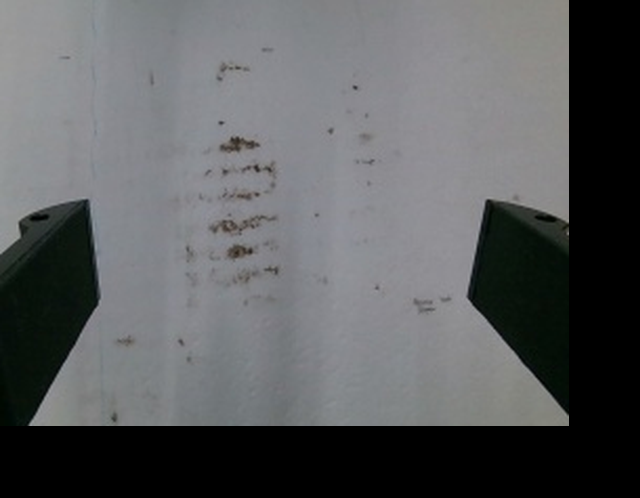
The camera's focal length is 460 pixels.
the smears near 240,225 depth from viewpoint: 0.193 m
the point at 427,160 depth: 0.202 m
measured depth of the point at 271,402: 0.190 m
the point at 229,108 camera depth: 0.196 m
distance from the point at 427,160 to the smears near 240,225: 0.085 m
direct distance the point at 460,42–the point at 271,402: 0.174 m
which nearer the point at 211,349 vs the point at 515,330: the point at 515,330
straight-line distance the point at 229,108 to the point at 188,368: 0.112 m
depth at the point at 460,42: 0.206 m
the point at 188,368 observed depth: 0.188 m
